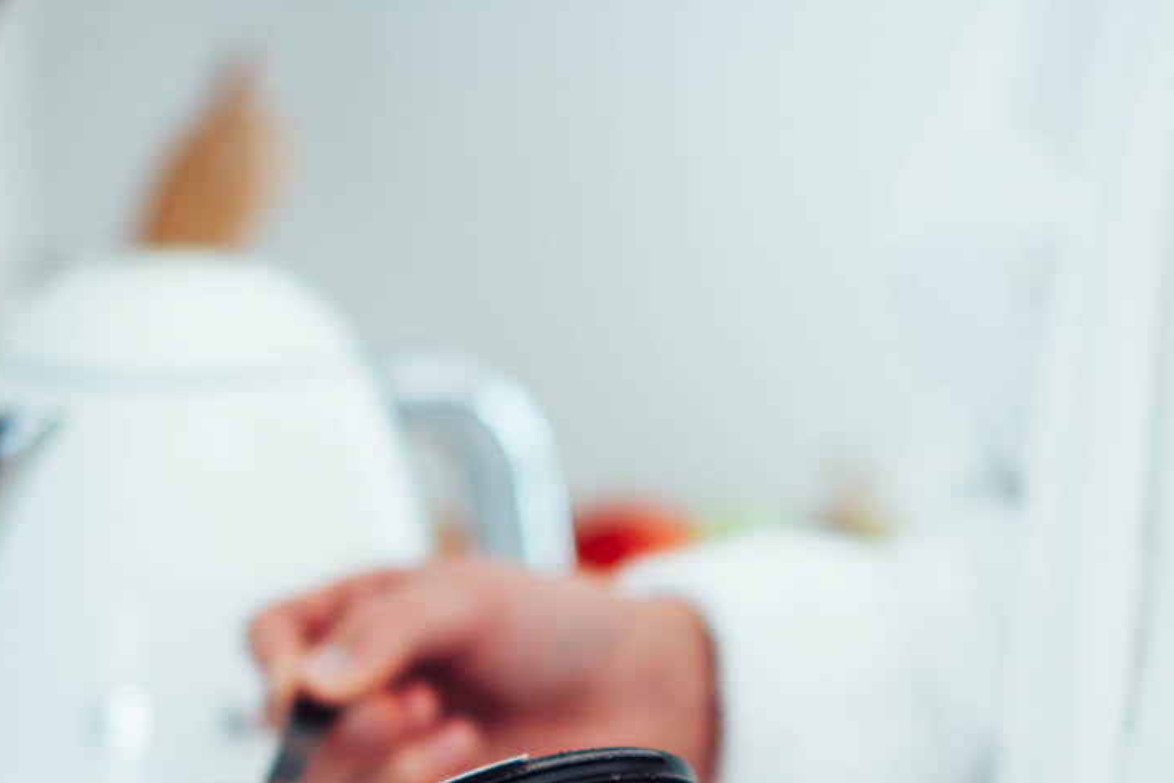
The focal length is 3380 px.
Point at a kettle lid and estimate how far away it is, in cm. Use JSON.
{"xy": [171, 322], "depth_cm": 94.4}
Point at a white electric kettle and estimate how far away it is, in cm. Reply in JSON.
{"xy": [137, 642], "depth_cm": 93.1}
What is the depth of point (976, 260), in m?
1.024
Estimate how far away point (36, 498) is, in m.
0.938
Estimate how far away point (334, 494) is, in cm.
95.0
